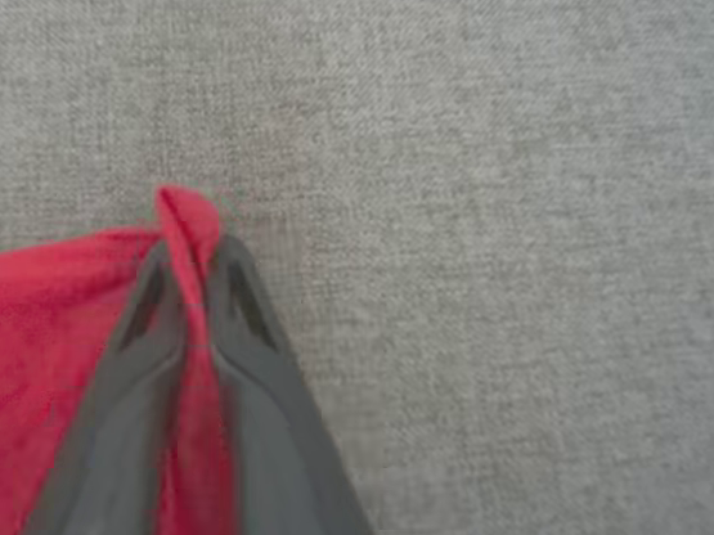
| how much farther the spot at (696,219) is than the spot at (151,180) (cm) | 2 |
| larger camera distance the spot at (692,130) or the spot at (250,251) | spot at (692,130) |
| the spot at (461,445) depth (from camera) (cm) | 10 |
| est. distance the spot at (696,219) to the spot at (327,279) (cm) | 6 |
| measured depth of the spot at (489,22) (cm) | 12 |
